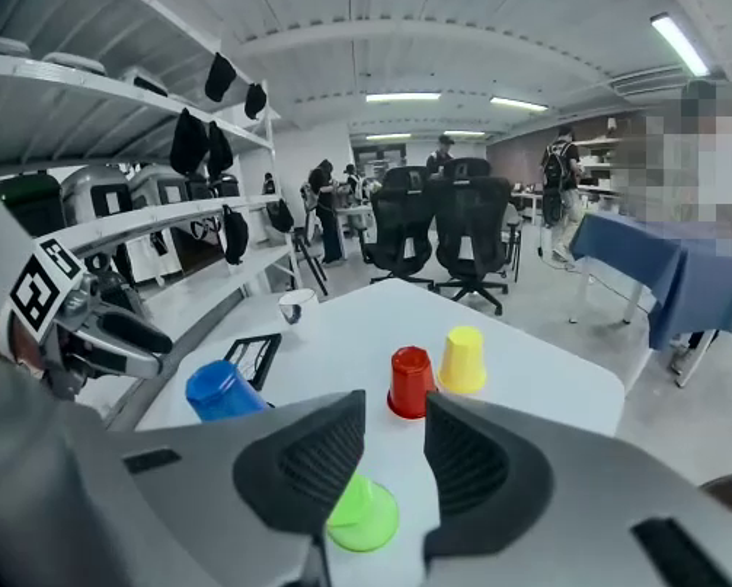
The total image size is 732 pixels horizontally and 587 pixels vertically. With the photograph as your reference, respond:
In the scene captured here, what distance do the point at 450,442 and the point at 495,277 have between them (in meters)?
2.331

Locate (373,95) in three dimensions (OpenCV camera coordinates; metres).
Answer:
(0.015, -3.091, 2.718)

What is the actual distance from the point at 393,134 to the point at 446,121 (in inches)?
55.71

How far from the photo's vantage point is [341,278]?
2.678 meters

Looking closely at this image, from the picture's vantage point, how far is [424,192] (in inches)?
51.19

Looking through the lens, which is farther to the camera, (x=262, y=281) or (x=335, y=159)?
(x=335, y=159)

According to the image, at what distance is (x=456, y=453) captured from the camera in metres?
0.074

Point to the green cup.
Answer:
[360,514]

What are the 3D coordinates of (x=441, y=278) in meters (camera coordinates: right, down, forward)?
(0.788, -0.151, 2.192)

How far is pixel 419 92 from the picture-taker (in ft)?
8.704

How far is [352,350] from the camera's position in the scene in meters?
0.411

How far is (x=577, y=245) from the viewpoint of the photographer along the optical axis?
986mm

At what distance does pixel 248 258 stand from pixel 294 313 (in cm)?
139.6

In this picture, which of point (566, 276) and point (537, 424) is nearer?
point (537, 424)

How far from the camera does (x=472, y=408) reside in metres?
0.075

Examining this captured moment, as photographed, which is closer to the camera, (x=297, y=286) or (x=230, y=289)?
(x=230, y=289)

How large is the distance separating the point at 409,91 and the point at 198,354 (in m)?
4.866

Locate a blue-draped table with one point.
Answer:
(661,284)

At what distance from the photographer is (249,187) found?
422.3cm
